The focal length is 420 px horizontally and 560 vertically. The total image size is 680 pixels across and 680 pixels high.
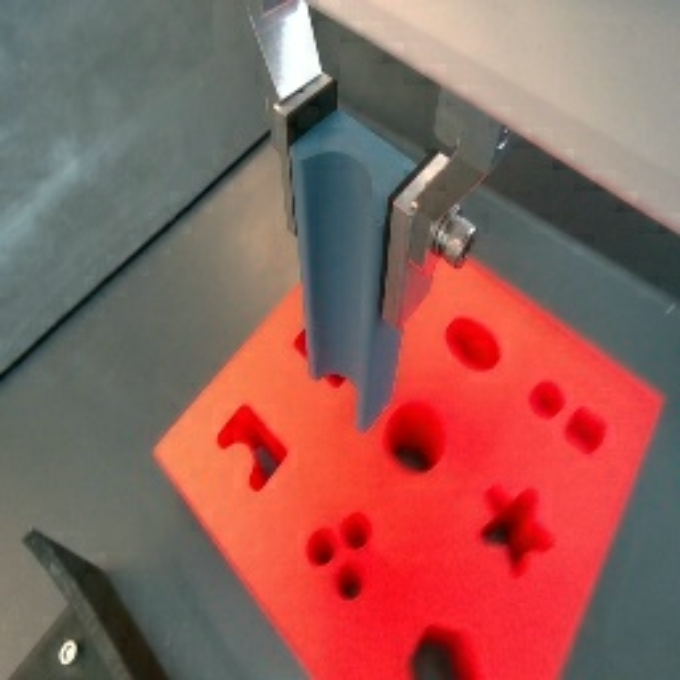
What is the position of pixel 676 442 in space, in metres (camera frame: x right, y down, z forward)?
(0.247, 0.055, 0.295)

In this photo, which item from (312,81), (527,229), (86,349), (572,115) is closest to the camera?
(572,115)

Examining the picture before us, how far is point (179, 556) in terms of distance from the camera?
0.277 m

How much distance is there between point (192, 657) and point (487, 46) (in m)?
0.281

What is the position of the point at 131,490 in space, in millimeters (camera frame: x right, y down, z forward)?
(-146, 82, 299)

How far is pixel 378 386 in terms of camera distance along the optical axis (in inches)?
6.67

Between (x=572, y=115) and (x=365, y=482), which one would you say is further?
(x=365, y=482)

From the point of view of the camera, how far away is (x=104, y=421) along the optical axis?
324 millimetres

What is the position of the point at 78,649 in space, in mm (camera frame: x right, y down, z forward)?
(-154, 141, 248)

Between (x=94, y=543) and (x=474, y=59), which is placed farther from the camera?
(x=94, y=543)

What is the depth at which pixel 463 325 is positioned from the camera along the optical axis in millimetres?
294

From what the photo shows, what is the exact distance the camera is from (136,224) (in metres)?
0.397

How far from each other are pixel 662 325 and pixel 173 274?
424mm

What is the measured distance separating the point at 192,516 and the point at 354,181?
23.2cm

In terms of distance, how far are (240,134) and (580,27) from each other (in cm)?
43.7

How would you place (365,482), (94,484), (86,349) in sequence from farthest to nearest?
(86,349) > (94,484) > (365,482)

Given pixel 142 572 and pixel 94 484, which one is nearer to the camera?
pixel 142 572

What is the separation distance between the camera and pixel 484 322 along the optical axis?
0.287 metres

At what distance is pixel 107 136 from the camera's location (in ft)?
1.272

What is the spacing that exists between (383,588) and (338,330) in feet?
0.370

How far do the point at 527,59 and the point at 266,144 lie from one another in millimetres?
433

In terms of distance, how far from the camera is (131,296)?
378 mm

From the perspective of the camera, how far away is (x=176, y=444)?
26.0 cm
